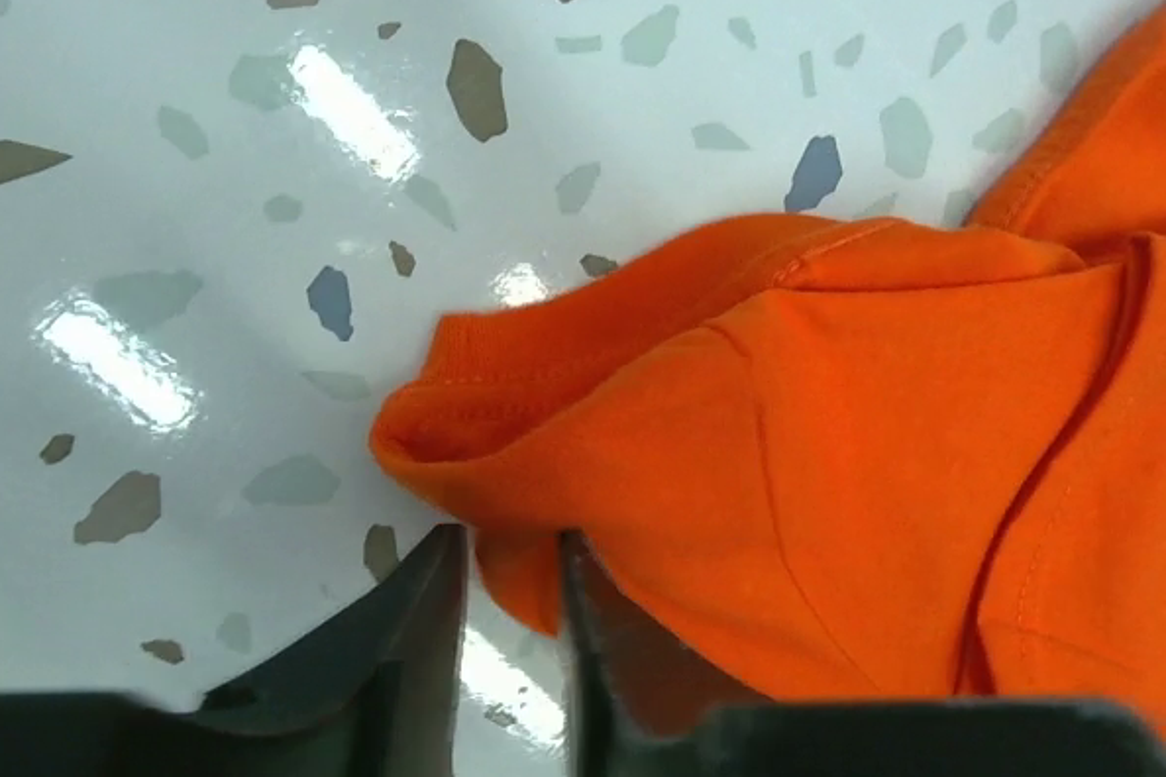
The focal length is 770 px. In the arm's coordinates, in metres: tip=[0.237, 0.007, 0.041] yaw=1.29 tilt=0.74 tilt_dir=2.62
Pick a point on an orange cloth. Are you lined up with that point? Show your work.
Orange cloth: pixel (858, 450)
Going straight down, the gripper lands at: (483, 503)
Offset right in the picture ≈ 0.082 m
Offset up in the picture ≈ 0.014 m
Picture right, in the arm's axes = (cos(yaw), sin(yaw)) = (cos(1.29), sin(1.29)) = (0.277, 0.961)
Picture up, in the arm's axes = (-sin(yaw), cos(yaw)) = (-0.961, 0.277)
Move = offset right × picture right + offset up × picture up = 0.082 × (0.277, 0.961) + 0.014 × (-0.961, 0.277) = (0.009, 0.083) m
Target = tip + move = (0.237, 0.007) + (0.009, 0.083) = (0.246, 0.090) m
Length of the move = √(0.009² + 0.083²) = 0.083 m
Lined up (within 0.02 m)? 0.083 ≥ 0.02, so no
